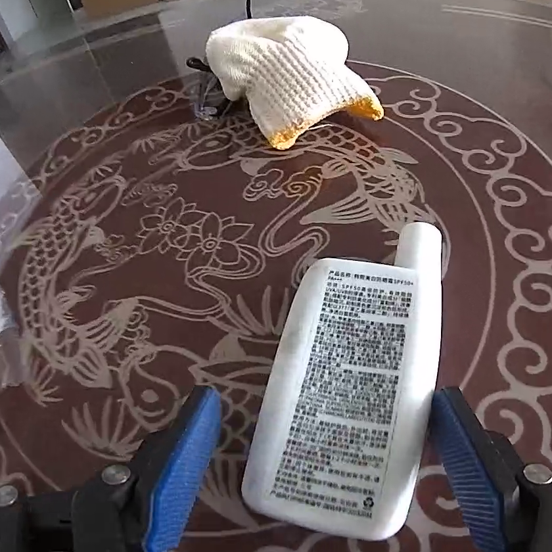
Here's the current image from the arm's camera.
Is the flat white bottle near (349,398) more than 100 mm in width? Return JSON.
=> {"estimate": false}
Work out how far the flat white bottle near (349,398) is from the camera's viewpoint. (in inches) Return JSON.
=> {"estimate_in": 4.5}
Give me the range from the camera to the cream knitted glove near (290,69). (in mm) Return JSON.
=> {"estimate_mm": 176}
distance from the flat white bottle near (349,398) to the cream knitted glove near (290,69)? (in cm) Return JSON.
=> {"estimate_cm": 15.3}
